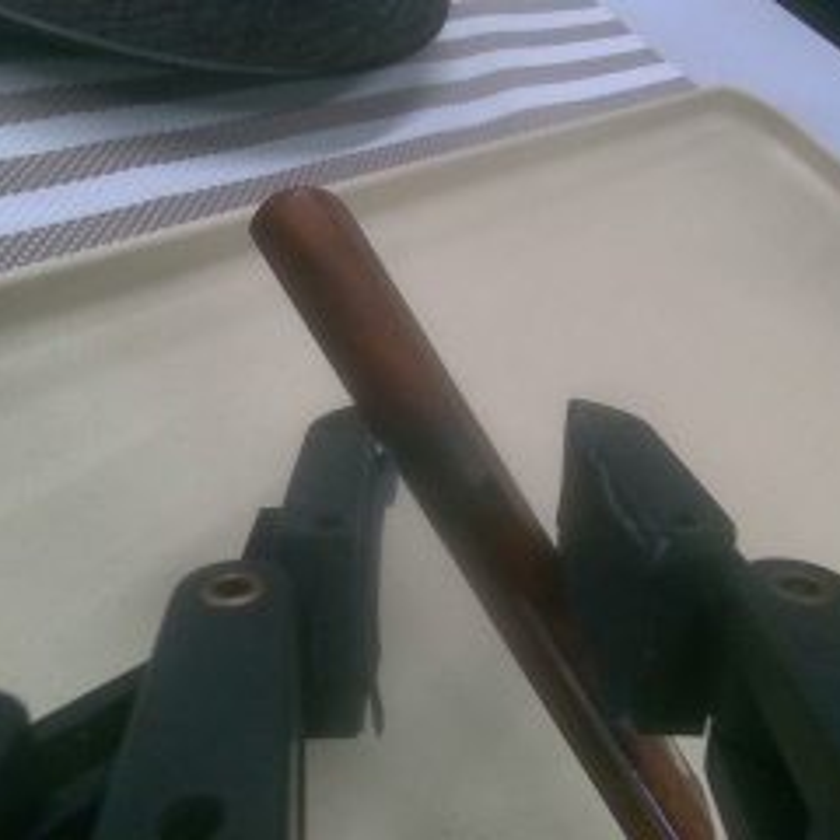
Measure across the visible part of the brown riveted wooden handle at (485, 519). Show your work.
Real span: about 1.1 cm
Opposite edges: (445, 544), (522, 497)
Apparent span = sqrt((522 - 445)^2 + (544 - 497)^2) = 90 px
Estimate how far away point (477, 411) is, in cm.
17.8
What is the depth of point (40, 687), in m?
0.112
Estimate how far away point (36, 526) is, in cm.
12.6
